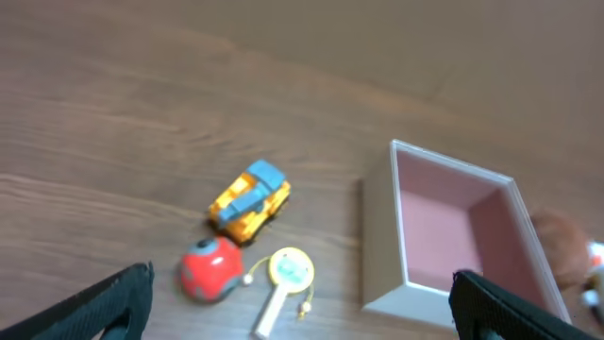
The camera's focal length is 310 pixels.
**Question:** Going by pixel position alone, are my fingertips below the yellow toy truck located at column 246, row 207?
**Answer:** Yes

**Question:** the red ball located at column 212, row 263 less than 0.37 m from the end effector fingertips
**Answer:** Yes

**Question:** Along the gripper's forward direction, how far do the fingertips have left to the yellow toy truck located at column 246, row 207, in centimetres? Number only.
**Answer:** 16.5

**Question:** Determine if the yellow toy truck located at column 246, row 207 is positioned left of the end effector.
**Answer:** Yes

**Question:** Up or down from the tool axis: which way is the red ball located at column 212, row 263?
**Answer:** down

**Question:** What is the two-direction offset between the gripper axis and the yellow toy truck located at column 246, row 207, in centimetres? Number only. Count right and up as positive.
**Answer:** -5.2, -8.0

